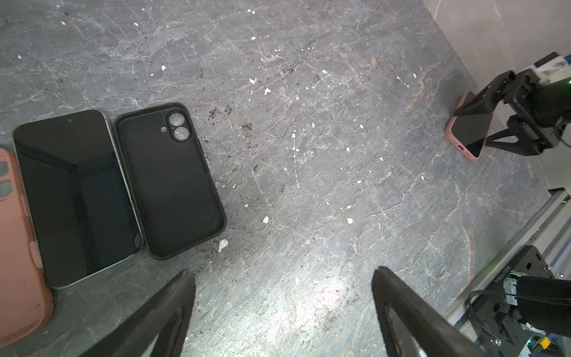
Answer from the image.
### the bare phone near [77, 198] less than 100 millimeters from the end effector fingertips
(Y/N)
N

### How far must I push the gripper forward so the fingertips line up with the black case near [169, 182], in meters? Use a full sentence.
The black case near [169, 182] lies ahead of the gripper tips, along the gripper axis, by 0.126 meters.

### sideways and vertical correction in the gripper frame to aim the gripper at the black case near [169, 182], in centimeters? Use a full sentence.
To line the gripper up with the black case near [169, 182] in its own frame, it should move 12.2 centimeters to the left and 2.0 centimeters down.

